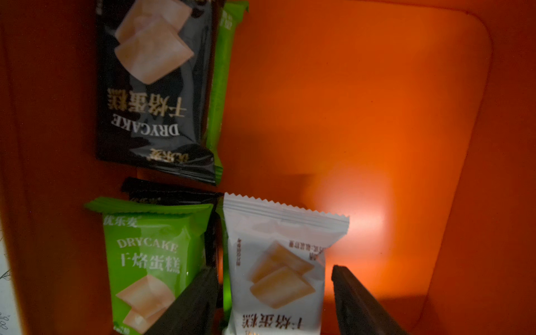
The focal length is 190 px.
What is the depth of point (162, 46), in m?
0.07
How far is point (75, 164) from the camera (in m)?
0.07
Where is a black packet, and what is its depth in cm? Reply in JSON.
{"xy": [151, 88], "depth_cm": 7.2}
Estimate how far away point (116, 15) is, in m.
0.07
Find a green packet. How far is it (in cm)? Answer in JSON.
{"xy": [153, 235], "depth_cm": 8.0}
